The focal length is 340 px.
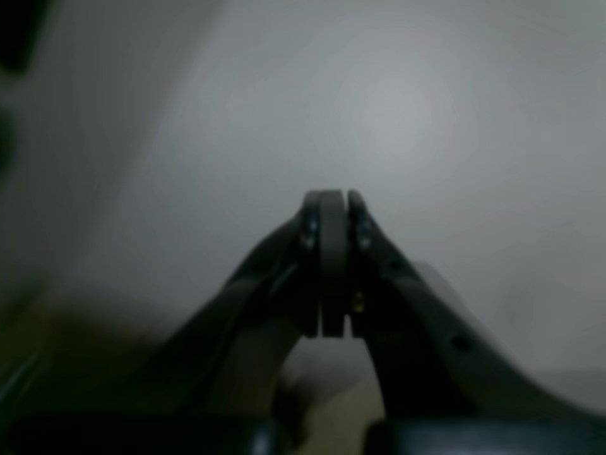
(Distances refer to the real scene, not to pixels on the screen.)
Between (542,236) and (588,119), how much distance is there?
53 mm

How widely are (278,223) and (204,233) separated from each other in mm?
54

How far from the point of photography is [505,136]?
6.02 inches

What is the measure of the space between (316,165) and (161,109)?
12.4 centimetres

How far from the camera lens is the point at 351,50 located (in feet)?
0.622

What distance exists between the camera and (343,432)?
18.2 cm

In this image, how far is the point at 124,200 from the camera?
25.3 cm

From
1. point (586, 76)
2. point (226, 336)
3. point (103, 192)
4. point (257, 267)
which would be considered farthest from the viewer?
point (103, 192)

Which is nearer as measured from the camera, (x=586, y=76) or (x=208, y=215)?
(x=586, y=76)

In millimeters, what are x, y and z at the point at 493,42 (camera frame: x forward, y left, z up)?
(157, -91, 88)

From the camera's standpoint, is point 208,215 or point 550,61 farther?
point 208,215

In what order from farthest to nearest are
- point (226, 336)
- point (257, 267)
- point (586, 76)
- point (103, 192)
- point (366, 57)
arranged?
point (103, 192), point (366, 57), point (586, 76), point (257, 267), point (226, 336)

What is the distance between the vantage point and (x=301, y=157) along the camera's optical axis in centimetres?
20.0

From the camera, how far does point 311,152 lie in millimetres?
198

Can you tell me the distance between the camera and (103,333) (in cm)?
25.6

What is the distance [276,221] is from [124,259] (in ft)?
0.398

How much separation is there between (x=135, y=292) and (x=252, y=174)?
11.8cm

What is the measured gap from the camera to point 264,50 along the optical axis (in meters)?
0.215

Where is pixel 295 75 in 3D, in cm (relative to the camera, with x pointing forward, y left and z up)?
(20.5, 0.4, 9.0)

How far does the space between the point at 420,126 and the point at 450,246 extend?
0.063 meters

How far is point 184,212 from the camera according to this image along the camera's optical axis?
0.233 meters

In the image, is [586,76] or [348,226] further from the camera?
[586,76]

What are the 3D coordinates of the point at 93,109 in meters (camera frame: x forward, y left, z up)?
(0.269, 0.156, 0.088)
